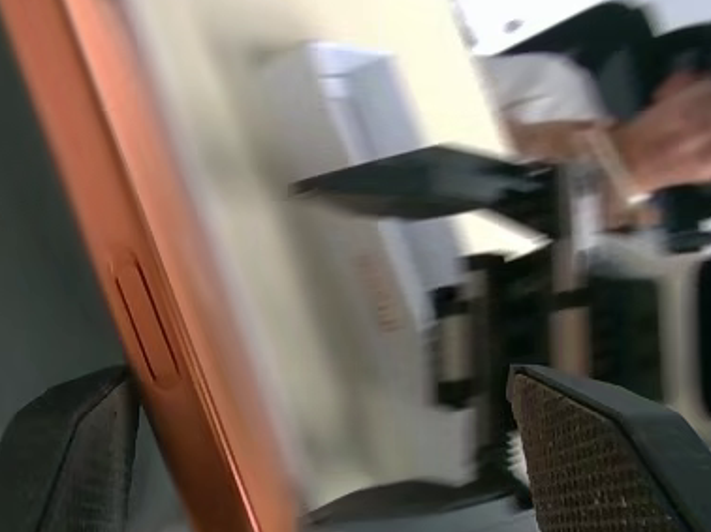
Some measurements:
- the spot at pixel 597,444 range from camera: 8.2 cm
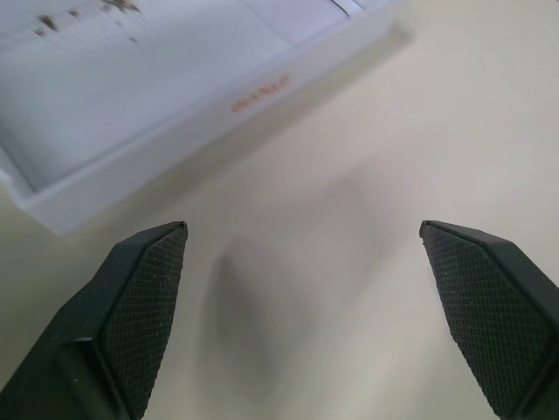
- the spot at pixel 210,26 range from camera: 16.4 cm
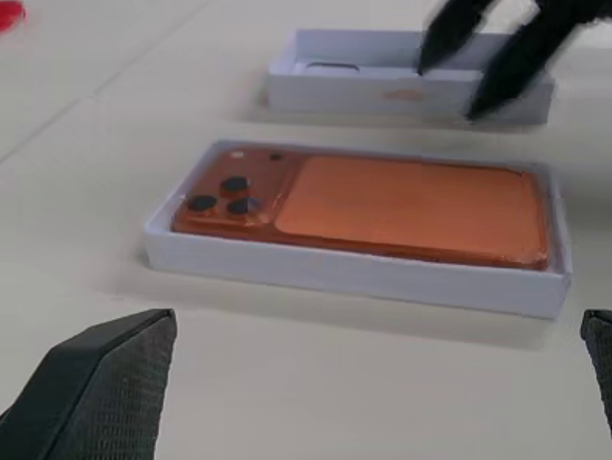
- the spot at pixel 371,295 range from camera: 24.4 cm
